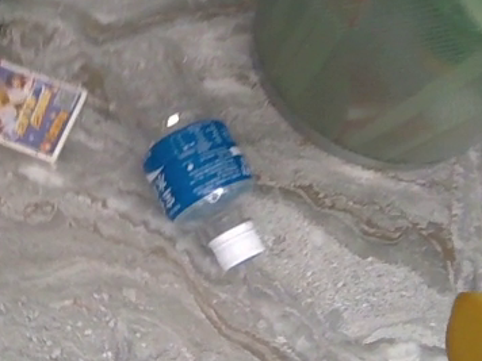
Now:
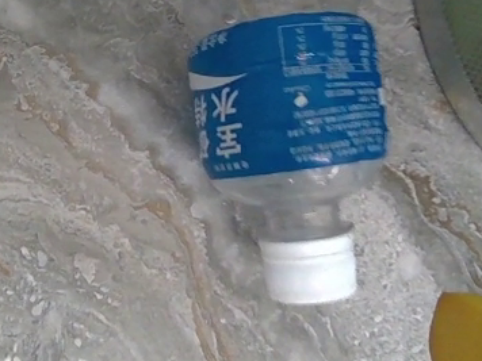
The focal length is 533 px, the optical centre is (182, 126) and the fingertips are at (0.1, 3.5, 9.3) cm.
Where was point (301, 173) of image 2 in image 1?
[202, 199]
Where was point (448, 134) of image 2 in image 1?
[315, 156]
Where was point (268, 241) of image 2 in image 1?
[210, 242]
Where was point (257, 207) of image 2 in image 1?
[200, 228]
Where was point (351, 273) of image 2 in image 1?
[255, 241]
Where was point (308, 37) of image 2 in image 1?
[183, 138]
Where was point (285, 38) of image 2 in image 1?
[174, 143]
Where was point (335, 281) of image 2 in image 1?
[246, 247]
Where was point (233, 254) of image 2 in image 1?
[208, 263]
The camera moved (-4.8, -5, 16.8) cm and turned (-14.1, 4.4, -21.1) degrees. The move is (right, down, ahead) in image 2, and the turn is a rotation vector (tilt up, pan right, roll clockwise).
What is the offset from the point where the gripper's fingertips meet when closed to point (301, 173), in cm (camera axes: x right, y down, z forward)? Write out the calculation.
In image 1: (202, 199)
Lens distortion: small
Without the rotation = (202, 199) rotated by (14.1, -4.4, 21.1) degrees = (158, 65)
Shift in x = 158 - 301 = -143 px
Pixels from centre = 158 - 182 = -24 px
Depth = (focal length * move right - pixels from centre * move ahead) / shift = (533 * (-4.8) - (-24) * 16.8) / (-143) = (-2558.4 - (-403.2)) / (-143) = -2155.2 / (-143) = 15.1 cm
Right of the camera = (x - centre x) * depth / focal length = (301 - 182) * 15.1 / 533 = 3.4 cm
Down from the camera = (y - centre y) * depth / focal length = (173 - 126) * 15.1 / 533 = 1.3 cm
Offset = (right, down, depth) - fingertips = (3.4, 1.3, 15.1) - (0.1, 3.5, 9.3) = (3.3, -2.2, 5.8) cm
Would the fingertips close on that exact spot? no
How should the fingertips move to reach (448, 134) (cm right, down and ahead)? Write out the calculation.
In image 1: (315, 156)
Lens distortion: small
Without the rotation = (315, 156) rotated by (14.1, -4.4, 21.1) degrees = (278, 66)
Shift in x = 278 - 448 = -170 px
Pixels from centre = 278 - 182 = 96 px
Depth = (focal length * move right - pixels from centre * move ahead) / shift = (533 * (-4.8) - 96 * 16.8) / (-170) = (-2558.4 - 1612.8) / (-170) = -4171.2 / (-170) = 24.5 cm
Right of the camera = (x - centre x) * depth / focal length = (448 - 182) * 24.5 / 533 = 12.2 cm
Down from the camera = (y - centre y) * depth / focal length = (134 - 126) * 24.5 / 533 = 0.4 cm
Offset = (right, down, depth) - fingertips = (12.2, 0.4, 24.5) - (0.1, 3.5, 9.3) = (12.1, -3.1, 15.2) cm
Would the fingertips close on that exact spot? no
